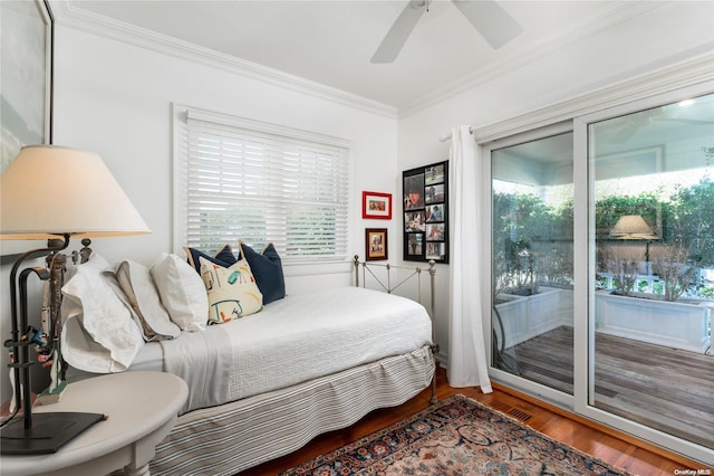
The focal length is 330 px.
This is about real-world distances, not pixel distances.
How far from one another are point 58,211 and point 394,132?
3.18 metres

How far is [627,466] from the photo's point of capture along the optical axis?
5.68ft

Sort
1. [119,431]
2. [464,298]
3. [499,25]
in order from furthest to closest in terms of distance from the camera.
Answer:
1. [464,298]
2. [499,25]
3. [119,431]

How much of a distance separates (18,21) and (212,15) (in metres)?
0.99

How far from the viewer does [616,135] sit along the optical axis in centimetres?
207

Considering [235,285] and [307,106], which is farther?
[307,106]

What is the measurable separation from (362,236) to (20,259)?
8.71ft

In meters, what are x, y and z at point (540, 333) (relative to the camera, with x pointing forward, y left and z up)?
(2.52, -1.41, -0.73)

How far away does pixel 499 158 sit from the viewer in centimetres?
278

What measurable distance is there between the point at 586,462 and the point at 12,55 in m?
3.29

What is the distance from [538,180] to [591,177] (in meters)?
0.39

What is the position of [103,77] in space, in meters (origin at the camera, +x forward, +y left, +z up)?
(2.14, 1.66, 1.05)

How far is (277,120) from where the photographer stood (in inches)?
111

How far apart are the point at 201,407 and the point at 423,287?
90.1 inches

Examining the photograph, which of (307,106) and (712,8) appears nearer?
(712,8)

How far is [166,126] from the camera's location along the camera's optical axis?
2.35m

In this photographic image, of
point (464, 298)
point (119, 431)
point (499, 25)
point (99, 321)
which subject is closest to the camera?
point (119, 431)

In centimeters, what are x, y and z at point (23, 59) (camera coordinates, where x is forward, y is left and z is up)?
(146, 149, 80)

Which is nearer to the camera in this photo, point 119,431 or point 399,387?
point 119,431

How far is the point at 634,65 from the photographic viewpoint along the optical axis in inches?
76.7

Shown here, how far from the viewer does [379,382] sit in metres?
2.11

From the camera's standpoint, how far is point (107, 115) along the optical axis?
215 cm

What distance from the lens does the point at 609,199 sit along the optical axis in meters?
2.11
